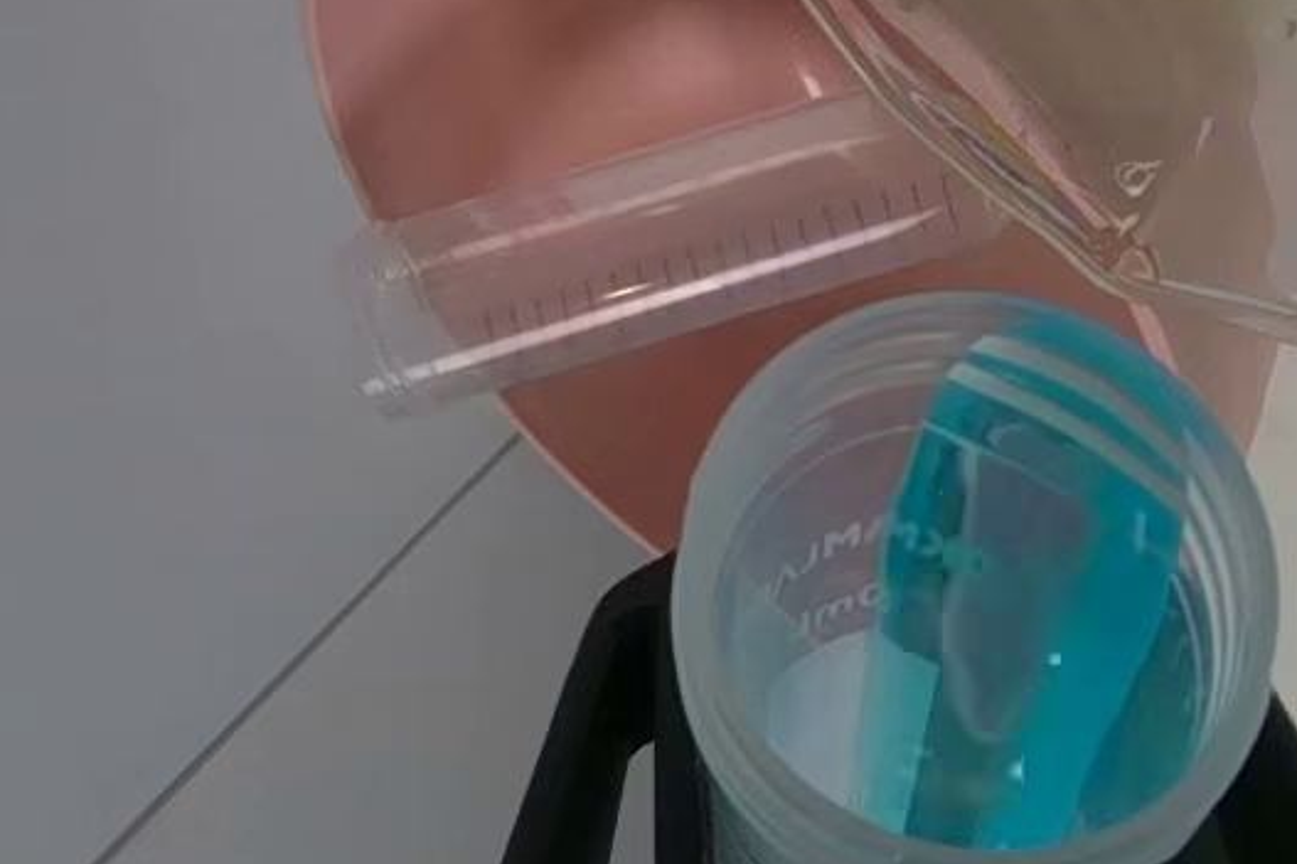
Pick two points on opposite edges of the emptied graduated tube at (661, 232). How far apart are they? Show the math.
Real size ≈ 2.9 cm
Edges: (639, 152), (690, 334)
Size in pixels = √((690 − 639)² + (334 − 152)²) = 189 px
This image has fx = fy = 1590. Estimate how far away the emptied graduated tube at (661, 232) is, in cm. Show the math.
Distance = focal length × real size / size in pixels = 1590 × 2.9 / 189 = 24.4 cm
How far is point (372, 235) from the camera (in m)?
0.251
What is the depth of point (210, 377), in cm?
34.1
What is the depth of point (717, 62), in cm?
26.8
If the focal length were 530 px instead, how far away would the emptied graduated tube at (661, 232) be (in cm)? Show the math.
Distance = focal length × real size / size in pixels = 530 × 2.9 / 189 = 8.1 cm
